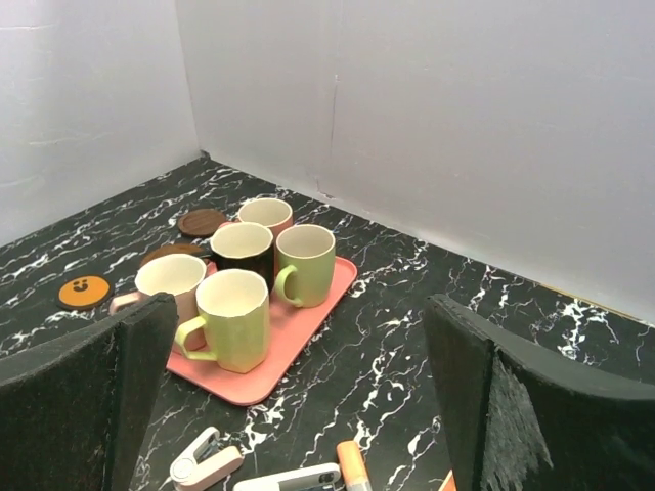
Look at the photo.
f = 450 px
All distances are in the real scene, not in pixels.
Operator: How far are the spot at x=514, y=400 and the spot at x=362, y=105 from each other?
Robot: Measured point to point, the spot at x=514, y=400 and the spot at x=362, y=105 are 749 mm apart.
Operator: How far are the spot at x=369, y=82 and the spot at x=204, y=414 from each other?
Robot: Measured point to point, the spot at x=369, y=82 and the spot at x=204, y=414 are 573 mm apart.
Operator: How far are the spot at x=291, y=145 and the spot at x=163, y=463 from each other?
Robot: Measured point to point, the spot at x=291, y=145 and the spot at x=163, y=463 are 645 mm apart.
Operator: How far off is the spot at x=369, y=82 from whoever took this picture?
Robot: The distance between the lens and the spot at x=369, y=82 is 753 mm.
